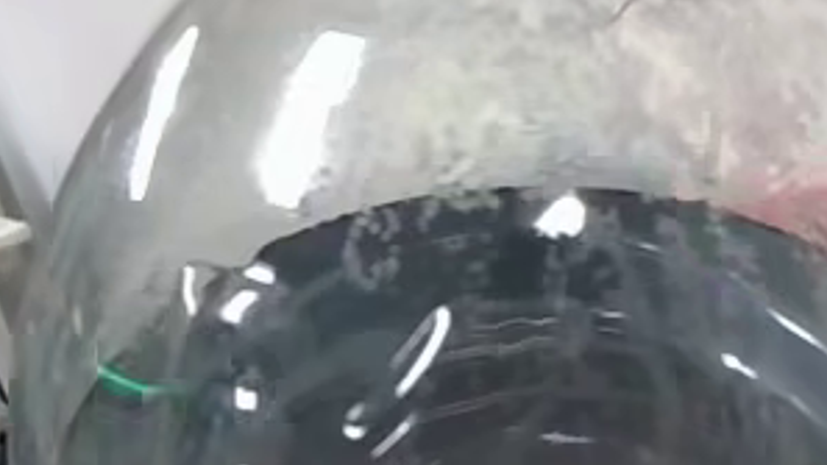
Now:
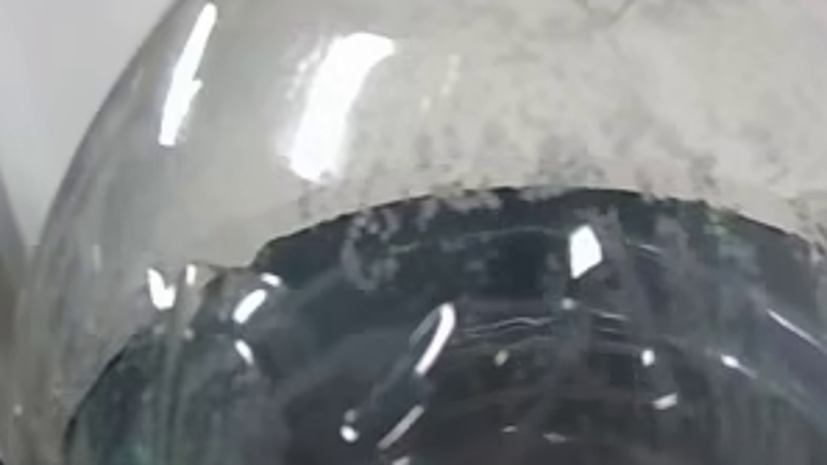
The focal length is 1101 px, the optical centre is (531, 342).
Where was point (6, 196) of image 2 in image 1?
[36, 177]
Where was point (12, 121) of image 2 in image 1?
[35, 96]
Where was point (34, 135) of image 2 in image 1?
[60, 102]
